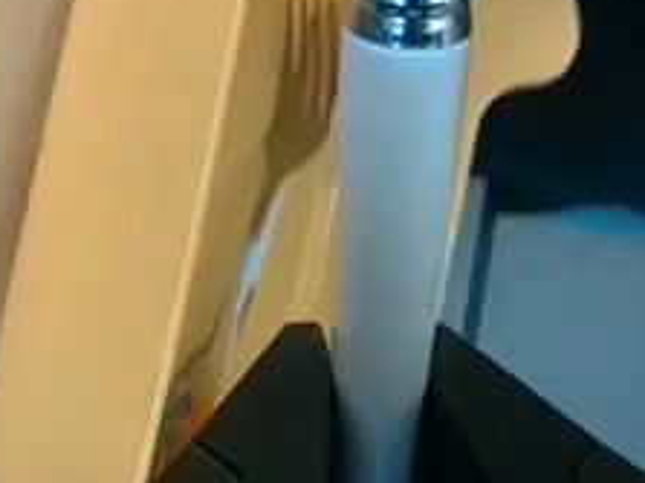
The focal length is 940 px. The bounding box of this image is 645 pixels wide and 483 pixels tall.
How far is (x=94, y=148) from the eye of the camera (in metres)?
0.212

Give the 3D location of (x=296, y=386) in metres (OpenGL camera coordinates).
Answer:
(-0.002, -0.013, -0.086)

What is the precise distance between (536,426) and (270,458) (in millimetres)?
23

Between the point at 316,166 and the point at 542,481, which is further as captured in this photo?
the point at 316,166

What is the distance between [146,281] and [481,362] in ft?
0.358

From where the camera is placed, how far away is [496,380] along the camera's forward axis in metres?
0.089

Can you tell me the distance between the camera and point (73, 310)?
0.686ft

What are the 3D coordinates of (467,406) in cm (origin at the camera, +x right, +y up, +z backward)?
(1.3, -1.4, -8.3)

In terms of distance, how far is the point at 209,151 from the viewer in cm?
18.0

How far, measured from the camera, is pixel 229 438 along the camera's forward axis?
75mm

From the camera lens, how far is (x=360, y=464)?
0.294ft

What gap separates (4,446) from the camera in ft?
0.730

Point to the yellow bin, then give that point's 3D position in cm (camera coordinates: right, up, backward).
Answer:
[140,229], at (-3.8, 0.2, -19.4)

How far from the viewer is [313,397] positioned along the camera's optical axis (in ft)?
0.277

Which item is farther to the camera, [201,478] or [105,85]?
[105,85]

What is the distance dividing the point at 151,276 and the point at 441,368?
10.6 centimetres

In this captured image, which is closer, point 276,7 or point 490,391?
point 490,391

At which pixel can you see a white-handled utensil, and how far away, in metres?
(391, 258), 0.081 metres
